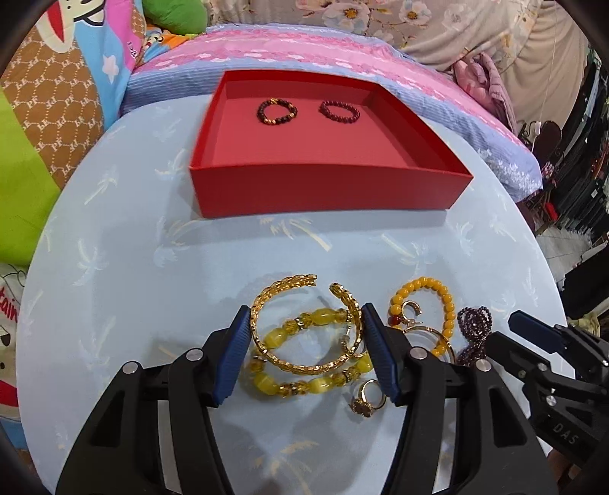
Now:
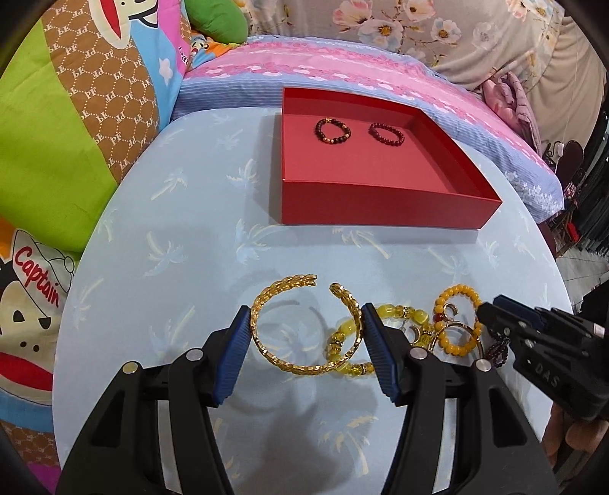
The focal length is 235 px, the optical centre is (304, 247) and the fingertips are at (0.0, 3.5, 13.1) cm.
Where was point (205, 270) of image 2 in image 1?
[125, 276]
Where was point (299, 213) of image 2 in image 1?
[220, 204]
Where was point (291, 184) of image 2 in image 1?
[204, 171]
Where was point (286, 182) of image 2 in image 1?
[196, 169]
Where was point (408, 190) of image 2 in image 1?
[360, 168]
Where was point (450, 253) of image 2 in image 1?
[410, 239]
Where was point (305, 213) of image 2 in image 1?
[228, 204]
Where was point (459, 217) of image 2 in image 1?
[422, 197]
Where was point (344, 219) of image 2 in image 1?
[279, 207]
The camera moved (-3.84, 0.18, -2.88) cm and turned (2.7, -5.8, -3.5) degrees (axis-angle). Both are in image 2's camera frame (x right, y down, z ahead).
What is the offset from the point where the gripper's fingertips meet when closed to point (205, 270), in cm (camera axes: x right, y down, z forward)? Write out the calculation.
Match in image 1: (125, 276)
Lens distortion: too large to triangulate
Depth by eye ≈ 17.0 cm
Right of the camera ≈ -7.7 cm
Down from the camera ≈ 1.8 cm
From the fingertips = (right, down, depth) − fingertips = (-7.7, 1.8, 17.0) − (0.0, 3.5, 13.1) = (-7.7, -1.7, 3.9) cm
Between the fingers? no
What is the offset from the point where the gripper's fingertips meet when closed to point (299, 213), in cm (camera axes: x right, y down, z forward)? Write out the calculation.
Match in image 1: (220, 204)
Lens distortion: too large to triangulate
Depth by eye ≈ 19.2 cm
Right of the camera = (x − centre x) × depth / focal length = (299 − 304) × 19.2 / 235 = -0.4 cm
Down from the camera = (y − centre y) × depth / focal length = (213 − 247) × 19.2 / 235 = -2.8 cm
From the fingertips = (right, down, depth) − fingertips = (-0.4, -2.8, 19.2) − (0.0, 3.5, 13.1) = (-0.4, -6.3, 6.1) cm
Between the fingers? no
